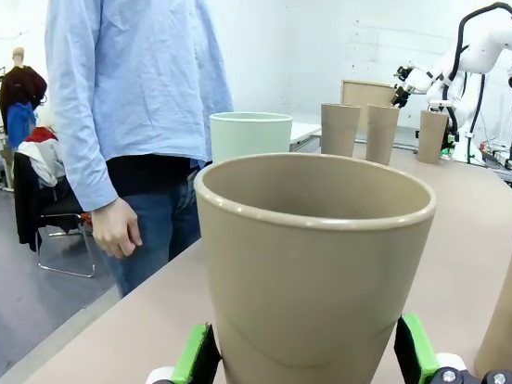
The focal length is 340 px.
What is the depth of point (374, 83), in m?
2.182
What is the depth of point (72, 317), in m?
1.501
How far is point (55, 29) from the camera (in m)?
0.421
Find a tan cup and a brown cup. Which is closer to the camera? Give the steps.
Tan cup: at (313, 253), depth ≈ 7.3 cm
Brown cup: at (383, 118), depth ≈ 80.0 cm
Comparison: 7.3 < 80.0
Answer: tan cup
